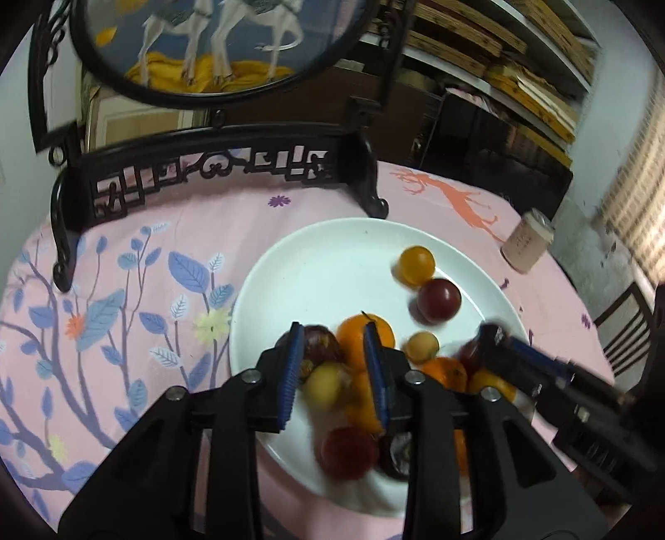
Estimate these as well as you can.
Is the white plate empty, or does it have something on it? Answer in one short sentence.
The plate has several round, fruit-like items on it.
How much farther off is the spot at (441,248) than the small yellow-green fruit near (322,381)? Give it in cm.
12.5
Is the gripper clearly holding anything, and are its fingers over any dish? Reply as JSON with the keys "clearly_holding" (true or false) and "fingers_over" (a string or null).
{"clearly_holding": false, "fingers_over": "white plate of fruit"}
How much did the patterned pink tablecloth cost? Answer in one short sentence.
The photo doesn't show what the tablecloth cost, so I can't tell.
